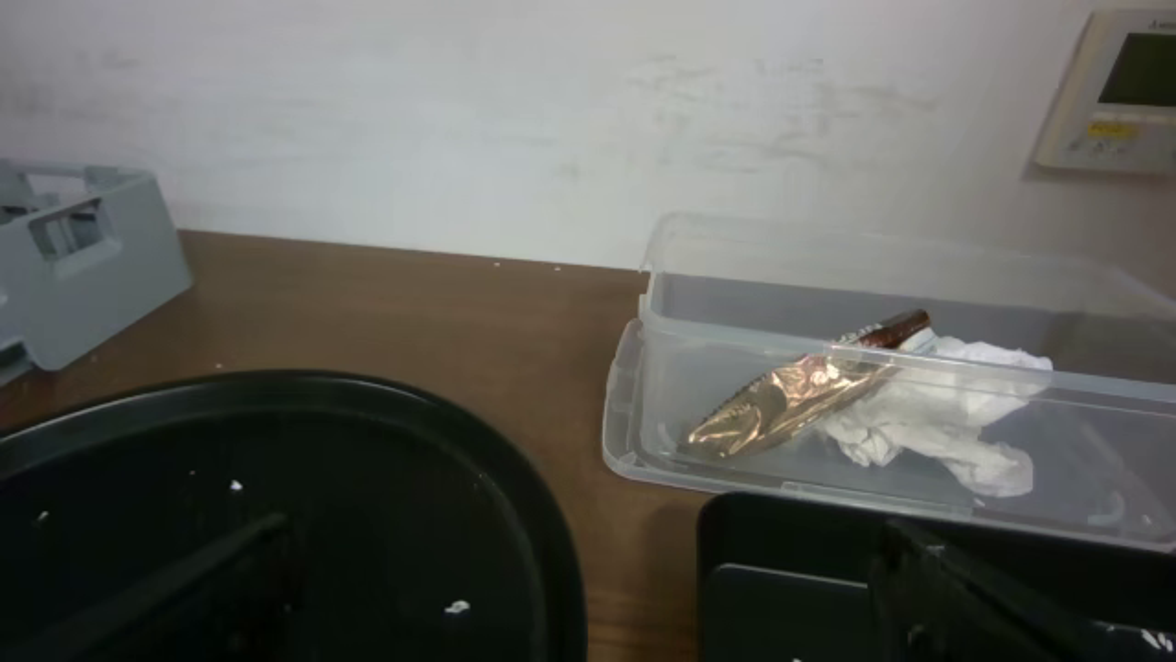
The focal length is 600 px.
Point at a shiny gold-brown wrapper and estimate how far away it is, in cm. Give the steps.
Pixel: (805, 388)
Edge pixels: (697, 454), (854, 361)
Span in the image = sqrt((854 - 697)**2 + (454 - 361)**2) = 182 px
Physical span ~ 10.5 cm
Distance = focal length * physical span / span in the image = 600 * 10.5 / 182 = 34.6 cm
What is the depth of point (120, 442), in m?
0.352
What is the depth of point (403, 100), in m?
0.567
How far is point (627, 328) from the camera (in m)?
0.500
